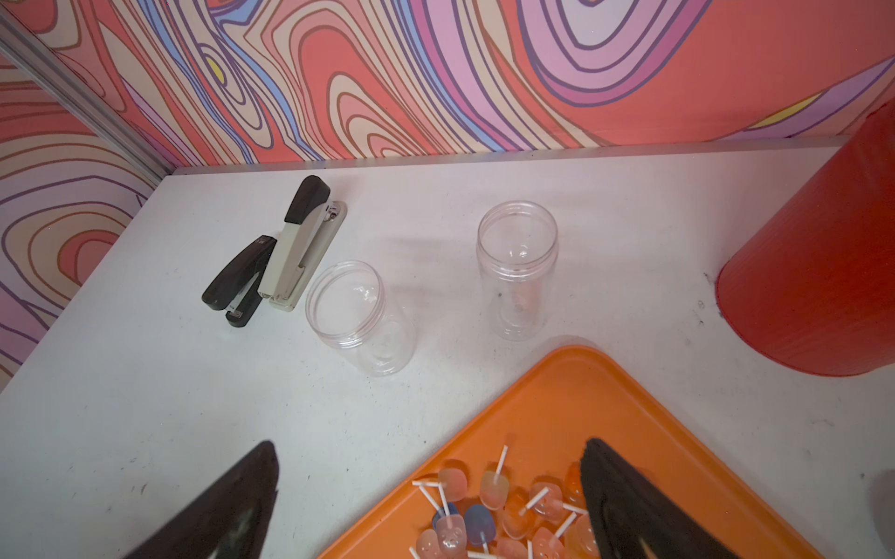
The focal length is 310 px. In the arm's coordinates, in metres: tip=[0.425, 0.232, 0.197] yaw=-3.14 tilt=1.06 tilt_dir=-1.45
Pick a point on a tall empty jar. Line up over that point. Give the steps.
Tall empty jar: pixel (518, 271)
Going straight down, the gripper lands at: (480, 485)
Gap right in the picture ≈ 0.041 m
Gap up in the picture ≈ 0.111 m
Picture right, in the arm's axes = (cos(yaw), sin(yaw)) = (cos(-3.14), sin(-3.14)) = (-1.000, -0.002)
Picture up, in the arm's axes = (-sin(yaw), cos(yaw)) = (0.002, -1.000)
Move = gap right × picture right + gap up × picture up = 0.041 × (-1.000, -0.002) + 0.111 × (0.002, -1.000) = (-0.041, -0.111) m
New position = tip + move = (0.425, 0.232) + (-0.041, -0.111) = (0.384, 0.121) m
Distance to move = √((-0.041)² + (-0.111)²) = 0.118 m
Lined up already (within 0.02 m)? 0.118 ≥ 0.02, so no
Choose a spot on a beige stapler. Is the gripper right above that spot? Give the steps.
Beige stapler: pixel (299, 252)
Going straight down, the gripper lands at: (480, 485)
Gap right in the picture ≈ -0.195 m
Gap up in the picture ≈ 0.217 m
Picture right, in the arm's axes = (cos(yaw), sin(yaw)) = (cos(-3.14), sin(-3.14)) = (-1.000, -0.002)
Picture up, in the arm's axes = (-sin(yaw), cos(yaw)) = (0.002, -1.000)
Move = gap right × picture right + gap up × picture up = -0.195 × (-1.000, -0.002) + 0.217 × (0.002, -1.000) = (0.195, -0.217) m
New position = tip + move = (0.425, 0.232) + (0.195, -0.217) = (0.620, 0.015) m
Distance to move = √(0.195² + (-0.217)²) = 0.292 m
Lined up (within 0.02 m)? 0.292 ≥ 0.02, so no
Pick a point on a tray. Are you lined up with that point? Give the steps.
Tray: pixel (558, 401)
Going straight down, the gripper lands at: (480, 485)
Gap right in the picture ≈ 0.067 m
Gap up in the picture ≈ 0.055 m
Picture right, in the arm's axes = (cos(yaw), sin(yaw)) = (cos(-3.14), sin(-3.14)) = (-1.000, -0.002)
Picture up, in the arm's axes = (-sin(yaw), cos(yaw)) = (0.002, -1.000)
Move = gap right × picture right + gap up × picture up = 0.067 × (-1.000, -0.002) + 0.055 × (0.002, -1.000) = (-0.067, -0.055) m
New position = tip + move = (0.425, 0.232) + (-0.067, -0.055) = (0.358, 0.177) m
Distance to move = √((-0.067)² + (-0.055)²) = 0.087 m
Lined up (within 0.02 m)? 0.087 ≥ 0.02, so no
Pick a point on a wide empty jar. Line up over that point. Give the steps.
Wide empty jar: pixel (360, 315)
Going straight down, the gripper lands at: (480, 485)
Gap right in the picture ≈ -0.077 m
Gap up in the picture ≈ 0.099 m
Picture right, in the arm's axes = (cos(yaw), sin(yaw)) = (cos(-3.14), sin(-3.14)) = (-1.000, -0.002)
Picture up, in the arm's axes = (-sin(yaw), cos(yaw)) = (0.002, -1.000)
Move = gap right × picture right + gap up × picture up = -0.077 × (-1.000, -0.002) + 0.099 × (0.002, -1.000) = (0.077, -0.099) m
New position = tip + move = (0.425, 0.232) + (0.077, -0.099) = (0.502, 0.133) m
Distance to move = √(0.077² + (-0.099)²) = 0.125 m
Lined up already (within 0.02 m)? 0.125 ≥ 0.02, so no
